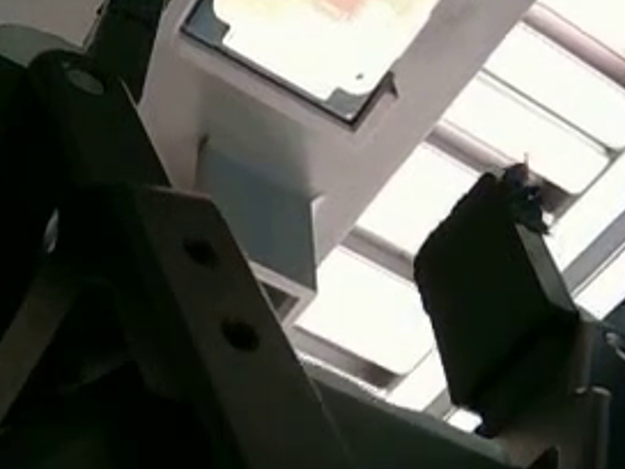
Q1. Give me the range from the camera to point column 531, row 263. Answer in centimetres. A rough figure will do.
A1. Roughly 13cm.

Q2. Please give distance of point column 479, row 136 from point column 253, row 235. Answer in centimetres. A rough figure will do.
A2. Roughly 7cm.

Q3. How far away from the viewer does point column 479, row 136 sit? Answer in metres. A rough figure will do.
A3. Roughly 0.25m.

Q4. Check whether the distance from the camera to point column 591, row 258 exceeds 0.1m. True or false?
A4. True.

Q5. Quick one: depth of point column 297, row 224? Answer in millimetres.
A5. Roughly 231mm.

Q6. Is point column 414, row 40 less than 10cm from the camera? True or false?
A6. False.

